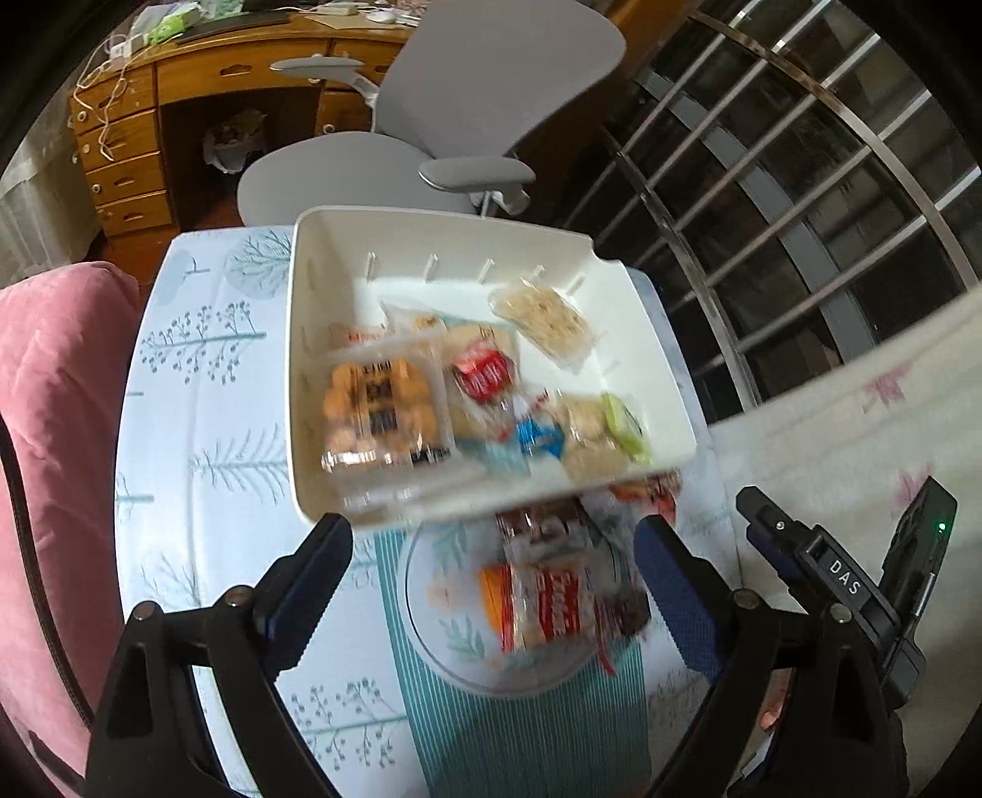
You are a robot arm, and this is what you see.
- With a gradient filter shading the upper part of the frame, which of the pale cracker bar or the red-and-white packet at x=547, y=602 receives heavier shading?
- The pale cracker bar
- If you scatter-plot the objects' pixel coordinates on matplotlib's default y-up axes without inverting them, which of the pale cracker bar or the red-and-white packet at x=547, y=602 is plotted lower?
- The pale cracker bar
